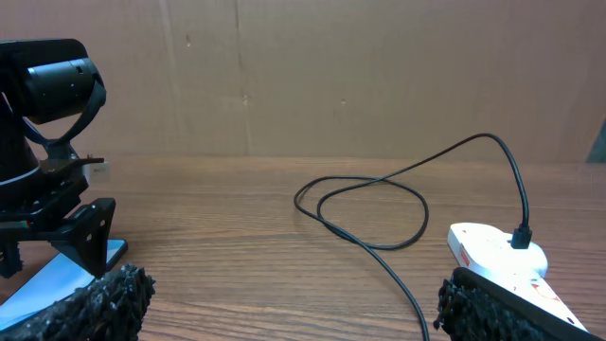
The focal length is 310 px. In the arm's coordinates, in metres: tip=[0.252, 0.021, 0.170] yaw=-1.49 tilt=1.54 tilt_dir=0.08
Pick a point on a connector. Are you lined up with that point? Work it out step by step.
Connector: pixel (523, 232)
Spot straight below the gripper: below the image
Gap right in the image ≈ 0.202 m
Gap up in the image ≈ 0.158 m
Image right, in the arm's axes = (cos(yaw), sin(yaw)) = (cos(-1.49), sin(-1.49)) = (0.081, -0.997)
Image up, in the arm's axes = (-sin(yaw), cos(yaw)) = (0.997, 0.081)
Move = gap right * image right + gap up * image up = 0.202 * (0.081, -0.997) + 0.158 * (0.997, 0.081) = (0.174, -0.189) m
New position = tip + move = (0.252, 0.021) + (0.174, -0.189) = (0.426, -0.168) m
Length of the move = sqrt(0.174^2 + (-0.189)^2) = 0.257 m
Lined up (within 0.02 m)? 0.257 >= 0.02, so no
